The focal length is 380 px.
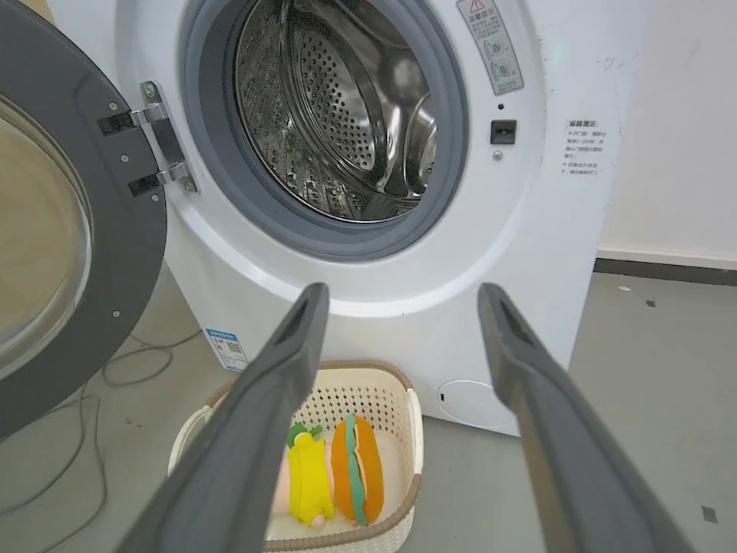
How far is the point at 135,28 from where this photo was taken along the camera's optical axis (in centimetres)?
42.3

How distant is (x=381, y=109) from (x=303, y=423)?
60.8 cm

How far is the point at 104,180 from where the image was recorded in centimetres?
44.6

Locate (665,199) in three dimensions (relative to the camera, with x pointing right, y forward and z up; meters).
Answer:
(0.634, 0.744, 0.166)

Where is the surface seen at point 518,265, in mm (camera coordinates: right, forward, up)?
(161, 393, 12)

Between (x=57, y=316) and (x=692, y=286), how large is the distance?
1.18 meters

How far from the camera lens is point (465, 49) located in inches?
12.33

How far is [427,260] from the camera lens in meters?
0.46

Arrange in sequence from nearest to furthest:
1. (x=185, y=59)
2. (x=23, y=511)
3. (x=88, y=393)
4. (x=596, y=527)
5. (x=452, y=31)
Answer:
(x=596, y=527), (x=452, y=31), (x=185, y=59), (x=23, y=511), (x=88, y=393)

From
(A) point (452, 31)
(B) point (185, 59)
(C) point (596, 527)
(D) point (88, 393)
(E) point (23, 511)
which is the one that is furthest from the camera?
(D) point (88, 393)

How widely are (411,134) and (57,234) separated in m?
0.59

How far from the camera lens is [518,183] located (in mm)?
360

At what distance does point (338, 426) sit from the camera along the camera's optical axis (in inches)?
22.65

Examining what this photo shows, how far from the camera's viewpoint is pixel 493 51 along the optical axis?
306 mm

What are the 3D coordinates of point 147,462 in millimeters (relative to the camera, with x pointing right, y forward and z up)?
(-387, 674, -326)

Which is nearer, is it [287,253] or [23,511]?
[287,253]

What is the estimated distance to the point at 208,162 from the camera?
0.50 meters

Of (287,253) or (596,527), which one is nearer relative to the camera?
(596,527)

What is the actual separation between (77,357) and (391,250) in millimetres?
414

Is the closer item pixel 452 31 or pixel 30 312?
pixel 452 31

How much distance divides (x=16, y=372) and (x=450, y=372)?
1.727 feet

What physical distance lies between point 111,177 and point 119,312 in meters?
0.17

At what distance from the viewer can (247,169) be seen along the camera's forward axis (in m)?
0.54
